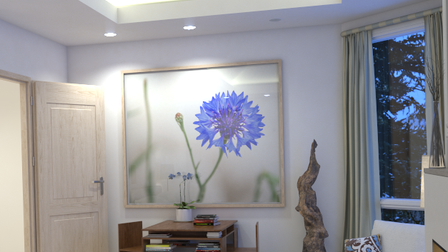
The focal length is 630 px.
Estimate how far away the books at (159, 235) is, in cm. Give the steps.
Opposite edges: (147, 235), (171, 235)
Actual span ≈ 22.2 cm
Apparent span = 171 - 147 = 24 px
Depth = focal length * actual span / apparent span = 630 * 22.2 / 24 = 582.8 cm
